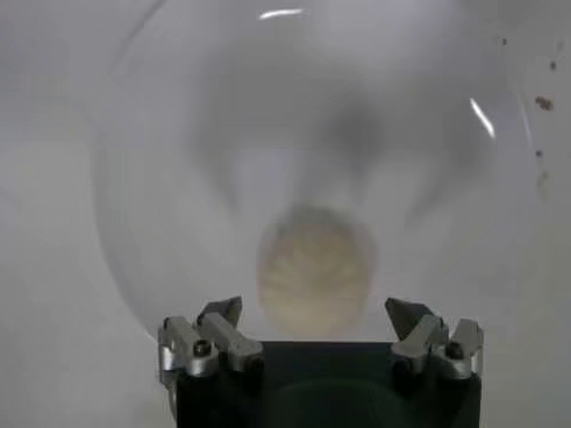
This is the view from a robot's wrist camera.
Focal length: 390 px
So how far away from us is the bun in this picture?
It's roughly 30.6 cm from the lens.
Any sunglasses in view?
No.
